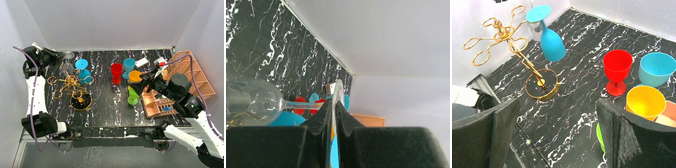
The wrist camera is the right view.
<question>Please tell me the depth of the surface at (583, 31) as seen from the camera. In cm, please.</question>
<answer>76.7 centimetres</answer>
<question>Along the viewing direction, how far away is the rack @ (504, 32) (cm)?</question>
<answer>39.1 centimetres</answer>
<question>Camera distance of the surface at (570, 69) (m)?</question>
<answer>0.645 metres</answer>
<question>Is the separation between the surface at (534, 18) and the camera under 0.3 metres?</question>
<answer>no</answer>
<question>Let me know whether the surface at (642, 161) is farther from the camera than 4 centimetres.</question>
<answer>yes</answer>
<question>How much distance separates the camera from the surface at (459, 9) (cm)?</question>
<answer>58.8 centimetres</answer>
